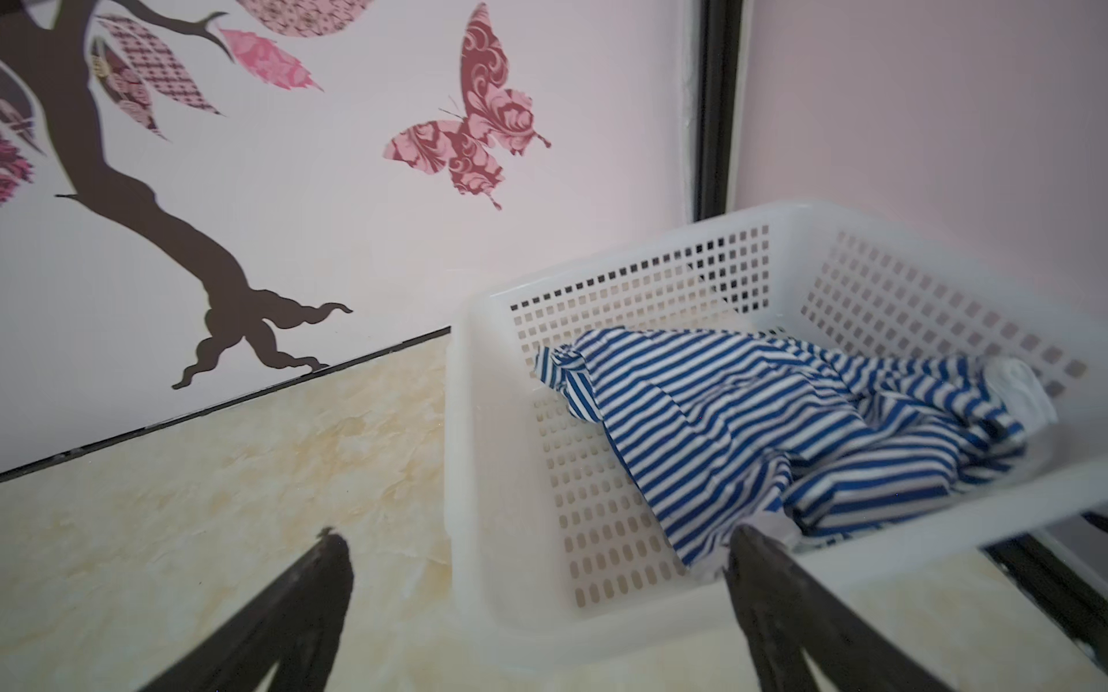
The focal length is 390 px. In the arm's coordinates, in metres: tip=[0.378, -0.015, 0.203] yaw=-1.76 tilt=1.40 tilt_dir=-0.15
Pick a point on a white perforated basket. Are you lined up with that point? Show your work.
White perforated basket: at (575, 587)
Going straight down, the gripper lands at: (590, 666)
Offset right in the image ≈ -0.018 m
Offset up in the image ≈ 0.064 m
Image right, in the arm's axes = (cos(yaw), sin(yaw)) = (cos(-1.76), sin(-1.76)) = (-0.188, -0.982)
Image up, in the arm's axes = (-sin(yaw), cos(yaw)) = (0.982, -0.188)
Move = offset right · image right + offset up · image up = -0.018 · (-0.188, -0.982) + 0.064 · (0.982, -0.188) = (0.066, 0.006) m
Target = tip + move = (0.378, -0.015) + (0.066, 0.006) = (0.444, -0.009) m
Length of the move = √(0.066² + 0.006²) = 0.066 m
Lined up (within 0.02 m)? 0.066 ≥ 0.02, so no
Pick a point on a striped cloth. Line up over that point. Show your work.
Striped cloth: at (748, 424)
Going straight down, the gripper lands at: (590, 666)
Offset right in the image ≈ 0.120 m
Offset up in the image ≈ 0.135 m
Image right, in the arm's axes = (cos(yaw), sin(yaw)) = (cos(-1.76), sin(-1.76)) = (-0.188, -0.982)
Image up, in the arm's axes = (-sin(yaw), cos(yaw)) = (0.982, -0.188)
Move = offset right · image right + offset up · image up = 0.120 · (-0.188, -0.982) + 0.135 · (0.982, -0.188) = (0.110, -0.143) m
Target = tip + move = (0.378, -0.015) + (0.110, -0.143) = (0.488, -0.158) m
Length of the move = √(0.110² + (-0.143)²) = 0.180 m
Lined up before the move (within 0.02 m)? 0.180 ≥ 0.02, so no
